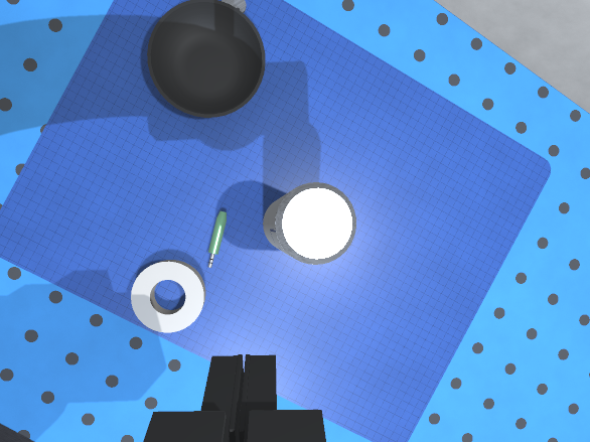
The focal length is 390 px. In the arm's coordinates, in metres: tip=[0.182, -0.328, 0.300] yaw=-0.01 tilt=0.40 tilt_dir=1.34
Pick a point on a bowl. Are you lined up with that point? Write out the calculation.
Bowl: pixel (205, 57)
Going straight down, the gripper lands at: (241, 275)
Offset right in the image ≈ -0.028 m
Offset up in the image ≈ 0.205 m
Image right, in the arm's axes = (cos(yaw), sin(yaw)) = (cos(-0.01), sin(-0.01)) = (1.000, -0.010)
Image up, in the arm's axes = (-sin(yaw), cos(yaw)) = (0.010, 1.000)
Move = offset right * image right + offset up * image up = -0.028 * (1.000, -0.010) + 0.205 * (0.010, 1.000) = (-0.026, 0.205) m
Target = tip + move = (0.182, -0.328) + (-0.026, 0.205) = (0.156, -0.123) m
Length of the move = sqrt((-0.026)^2 + 0.205^2) = 0.207 m
Lined up (within 0.02 m)? 0.207 >= 0.02, so no
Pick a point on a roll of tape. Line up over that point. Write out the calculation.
Roll of tape: pixel (154, 310)
Going straight down, the gripper lands at: (241, 275)
Offset right in the image ≈ -0.079 m
Offset up in the image ≈ -0.028 m
Image right, in the arm's axes = (cos(yaw), sin(yaw)) = (cos(-0.01), sin(-0.01)) = (1.000, -0.010)
Image up, in the arm's axes = (-sin(yaw), cos(yaw)) = (0.010, 1.000)
Move = offset right * image right + offset up * image up = -0.079 * (1.000, -0.010) + (-0.028) * (0.010, 1.000) = (-0.079, -0.027) m
Target = tip + move = (0.182, -0.328) + (-0.079, -0.027) = (0.103, -0.355) m
Length of the move = sqrt((-0.079)^2 + (-0.027)^2) = 0.083 m
Lined up already (within 0.02 m)? 0.083 >= 0.02, so no
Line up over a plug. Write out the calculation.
Plug: pixel (216, 236)
Going straight down, the gripper lands at: (241, 275)
Offset right in the image ≈ -0.021 m
Offset up in the image ≈ 0.039 m
Image right, in the arm's axes = (cos(yaw), sin(yaw)) = (cos(-0.01), sin(-0.01)) = (1.000, -0.010)
Image up, in the arm's axes = (-sin(yaw), cos(yaw)) = (0.010, 1.000)
Move = offset right * image right + offset up * image up = -0.021 * (1.000, -0.010) + 0.039 * (0.010, 1.000) = (-0.021, 0.039) m
Target = tip + move = (0.182, -0.328) + (-0.021, 0.039) = (0.161, -0.289) m
Length of the move = sqrt((-0.021)^2 + 0.039^2) = 0.044 m
Lined up already (within 0.02 m)? 0.044 >= 0.02, so no
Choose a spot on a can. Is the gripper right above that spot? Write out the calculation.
Can: pixel (311, 224)
Going straight down, the gripper lands at: (241, 275)
Offset right in the image ≈ 0.046 m
Offset up in the image ≈ 0.048 m
Image right, in the arm's axes = (cos(yaw), sin(yaw)) = (cos(-0.01), sin(-0.01)) = (1.000, -0.010)
Image up, in the arm's axes = (-sin(yaw), cos(yaw)) = (0.010, 1.000)
Move = offset right * image right + offset up * image up = 0.046 * (1.000, -0.010) + 0.048 * (0.010, 1.000) = (0.046, 0.048) m
Target = tip + move = (0.182, -0.328) + (0.046, 0.048) = (0.228, -0.280) m
Length of the move = sqrt(0.046^2 + 0.048^2) = 0.066 m
Lined up (within 0.02 m)? 0.066 >= 0.02, so no
